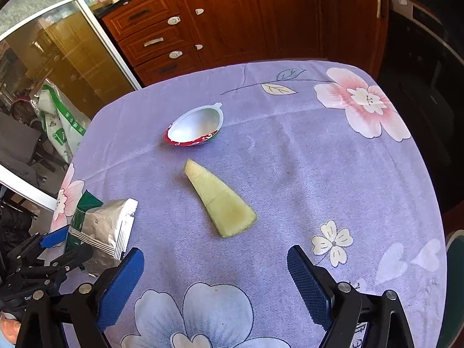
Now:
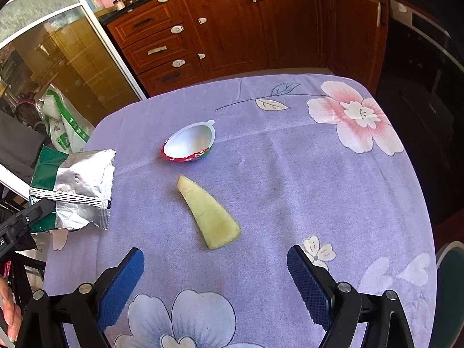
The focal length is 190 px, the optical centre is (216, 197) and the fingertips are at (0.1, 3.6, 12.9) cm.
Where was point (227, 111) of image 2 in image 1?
[233, 96]
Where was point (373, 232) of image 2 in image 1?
[387, 217]
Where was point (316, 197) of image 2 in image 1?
[331, 181]
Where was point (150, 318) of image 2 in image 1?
[159, 316]
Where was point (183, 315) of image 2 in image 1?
[196, 311]
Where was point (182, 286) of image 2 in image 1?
[192, 279]
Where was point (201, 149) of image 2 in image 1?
[209, 132]
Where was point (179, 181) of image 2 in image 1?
[187, 166]
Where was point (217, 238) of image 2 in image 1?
[230, 225]
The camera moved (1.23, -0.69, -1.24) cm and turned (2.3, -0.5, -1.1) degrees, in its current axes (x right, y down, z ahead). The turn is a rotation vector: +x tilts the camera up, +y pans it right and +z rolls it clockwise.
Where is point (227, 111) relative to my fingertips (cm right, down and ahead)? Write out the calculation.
Same point in image 1: (233, 96)
Lens distortion: too large to triangulate
Depth ≈ 25.6 cm
Right of the camera ≈ 1.7 cm
Down from the camera ≈ -12.4 cm
Offset = (right, down, depth) - fingertips = (1.7, -12.4, 25.6) - (0.1, 3.6, 12.9) = (1.6, -16.0, 12.7) cm
Would the fingertips close on that exact spot? no
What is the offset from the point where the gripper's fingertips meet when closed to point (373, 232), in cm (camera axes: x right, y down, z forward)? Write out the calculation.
Same point in image 1: (387, 217)
Lens distortion: too large to triangulate
Depth ≈ 13.6 cm
Right of the camera ≈ 15.4 cm
Down from the camera ≈ 3.5 cm
Offset = (right, down, depth) - fingertips = (15.4, 3.5, 13.6) - (0.1, 3.6, 12.9) = (15.3, -0.1, 0.7) cm
Would the fingertips close on that exact spot? no
